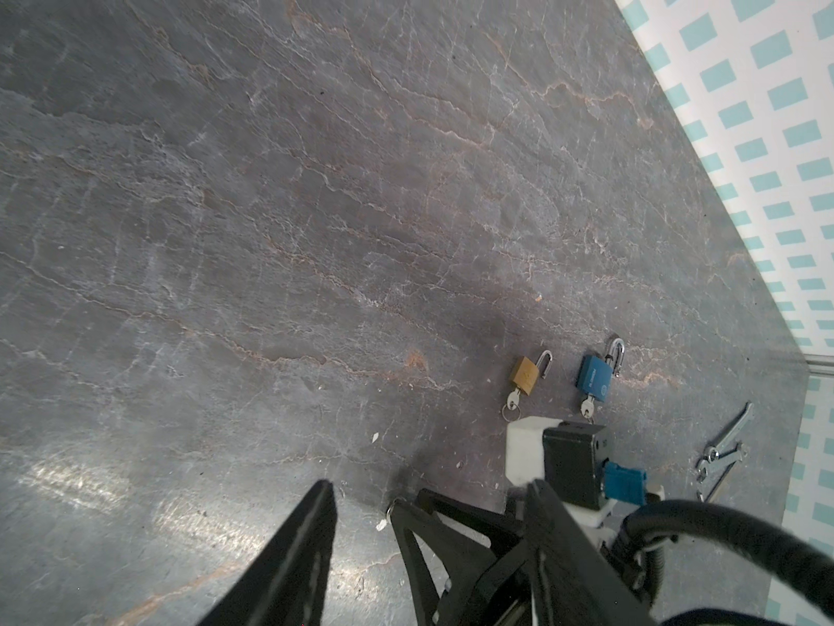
Looking at the gripper, you'd find the blue padlock at (595,377) off to the right in this shot.
To line the brass padlock at (527,374) up with the gripper, the robot's other arm would have to move it in this image to the left.
